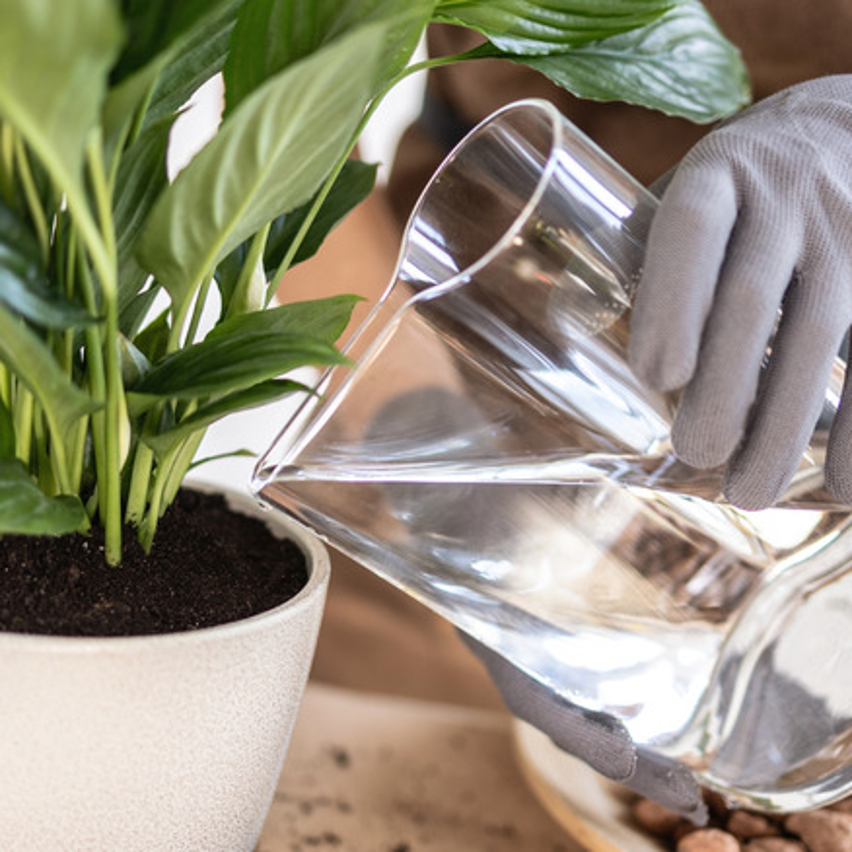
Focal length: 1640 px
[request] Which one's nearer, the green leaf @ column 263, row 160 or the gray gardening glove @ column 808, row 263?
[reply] The green leaf.
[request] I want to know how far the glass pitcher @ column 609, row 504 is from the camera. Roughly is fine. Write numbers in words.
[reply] Twenty-one inches.
